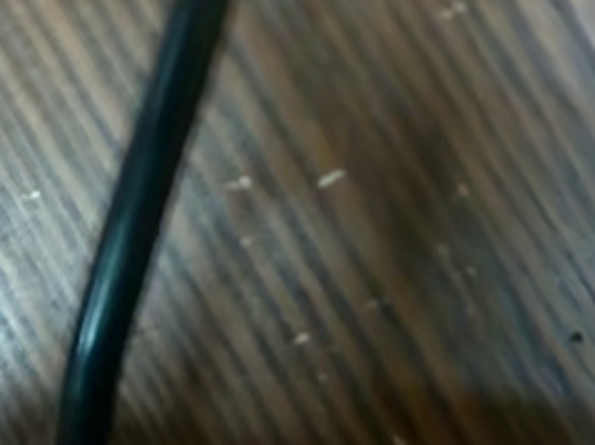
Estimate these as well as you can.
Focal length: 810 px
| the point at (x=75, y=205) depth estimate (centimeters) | 10.1 |
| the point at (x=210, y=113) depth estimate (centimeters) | 9.8 |
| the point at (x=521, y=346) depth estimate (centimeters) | 9.8 |
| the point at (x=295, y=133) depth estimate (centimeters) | 9.8 |
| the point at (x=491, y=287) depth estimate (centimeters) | 9.8 |
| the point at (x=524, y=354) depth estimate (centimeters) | 9.8 |
